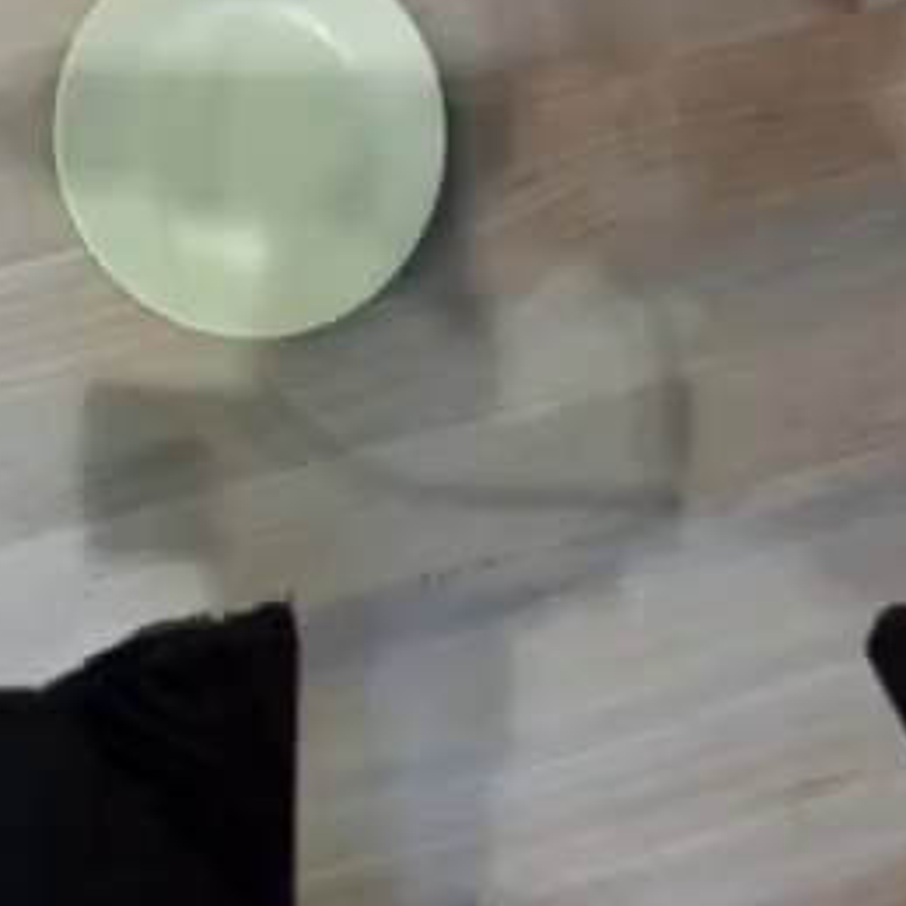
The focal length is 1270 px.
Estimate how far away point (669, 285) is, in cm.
40.4
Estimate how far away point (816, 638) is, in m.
0.436
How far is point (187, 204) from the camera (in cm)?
38.0
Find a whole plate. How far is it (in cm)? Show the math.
Pixel: (246, 134)
Edges: (54, 134), (446, 134)
Span in the image = 446 - 54 = 392 px
True span: about 11.5 cm
Depth = focal length * true span / span in the image = 1270 * 11.5 / 392 = 37.3 cm
